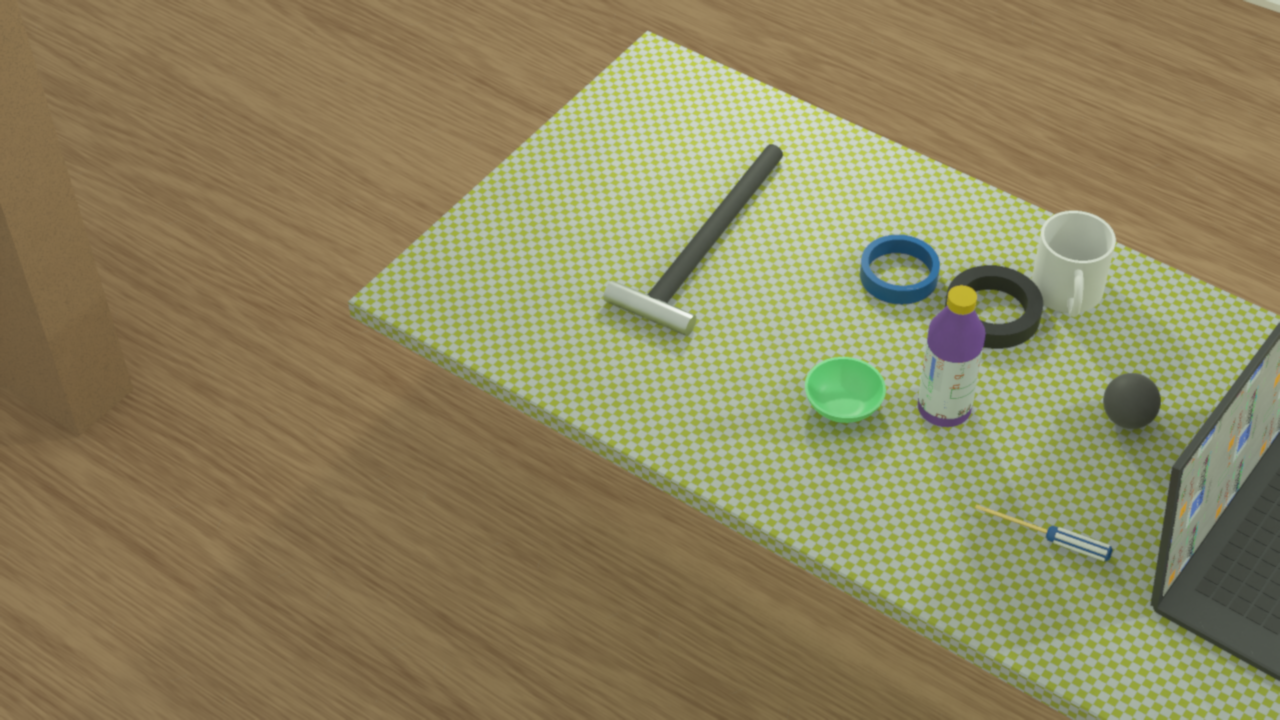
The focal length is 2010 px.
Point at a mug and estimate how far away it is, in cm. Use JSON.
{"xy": [1073, 261], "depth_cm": 228.5}
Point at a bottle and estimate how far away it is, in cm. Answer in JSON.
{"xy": [952, 361], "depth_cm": 215.2}
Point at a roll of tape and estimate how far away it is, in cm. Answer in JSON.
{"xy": [1011, 287], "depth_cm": 235.6}
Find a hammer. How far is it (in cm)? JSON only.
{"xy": [693, 253], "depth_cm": 238.2}
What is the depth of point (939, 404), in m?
2.208
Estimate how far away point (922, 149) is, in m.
3.458
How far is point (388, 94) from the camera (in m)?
3.563
